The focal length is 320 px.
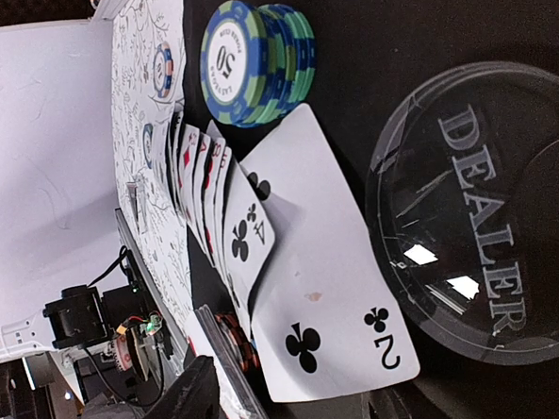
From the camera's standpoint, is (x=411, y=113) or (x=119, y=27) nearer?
(x=411, y=113)

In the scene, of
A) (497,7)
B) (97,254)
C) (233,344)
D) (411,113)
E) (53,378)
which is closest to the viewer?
(497,7)

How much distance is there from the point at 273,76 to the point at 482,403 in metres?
0.104

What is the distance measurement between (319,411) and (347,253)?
8.9 cm

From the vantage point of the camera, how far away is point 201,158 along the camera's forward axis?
135 millimetres

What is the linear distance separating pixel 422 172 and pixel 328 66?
41mm

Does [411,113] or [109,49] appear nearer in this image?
[411,113]

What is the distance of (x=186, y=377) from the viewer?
0.078 m

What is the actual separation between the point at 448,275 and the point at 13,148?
0.615 metres

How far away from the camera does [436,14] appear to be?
0.177ft

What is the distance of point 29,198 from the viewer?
18.41 inches

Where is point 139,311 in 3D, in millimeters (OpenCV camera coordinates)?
(-205, 150, 426)

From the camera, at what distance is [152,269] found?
367mm

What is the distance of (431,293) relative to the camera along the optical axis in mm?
68

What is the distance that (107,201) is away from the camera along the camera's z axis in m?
0.572

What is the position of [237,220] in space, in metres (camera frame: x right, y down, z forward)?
(-0.015, 0.004, 0.113)

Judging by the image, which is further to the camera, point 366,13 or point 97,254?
point 97,254

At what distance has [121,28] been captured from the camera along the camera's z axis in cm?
32.8

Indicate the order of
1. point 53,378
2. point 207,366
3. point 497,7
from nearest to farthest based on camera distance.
point 497,7, point 207,366, point 53,378

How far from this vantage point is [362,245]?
0.083 metres

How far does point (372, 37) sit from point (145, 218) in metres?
0.317

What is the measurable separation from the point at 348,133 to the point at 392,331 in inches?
2.11

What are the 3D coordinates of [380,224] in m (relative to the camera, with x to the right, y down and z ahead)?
(0.025, 0.004, 0.078)
